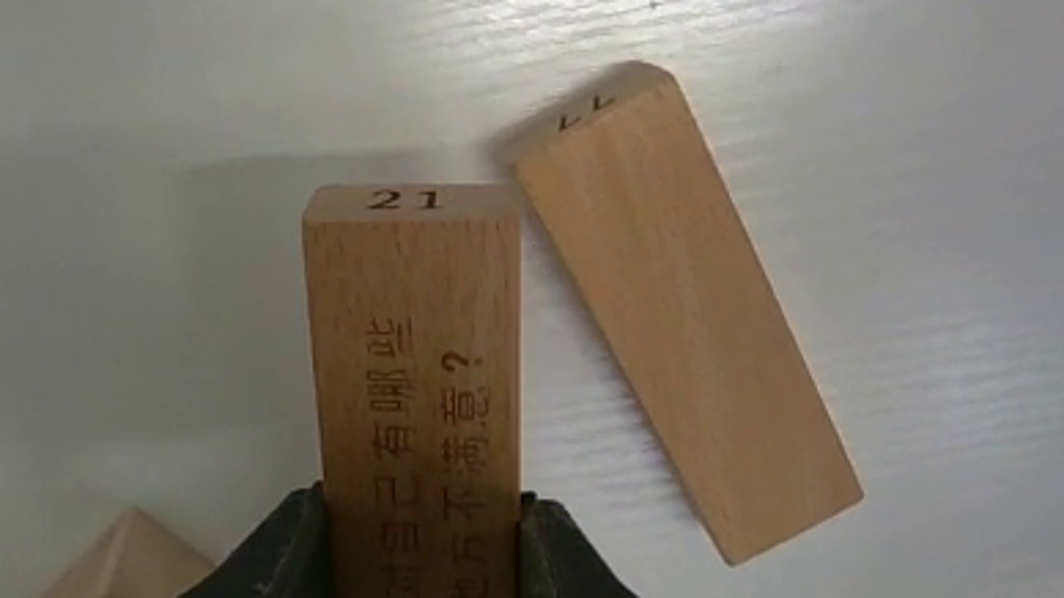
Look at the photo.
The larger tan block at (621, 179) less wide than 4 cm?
yes
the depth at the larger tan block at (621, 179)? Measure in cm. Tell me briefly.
Looks like 14.5 cm.
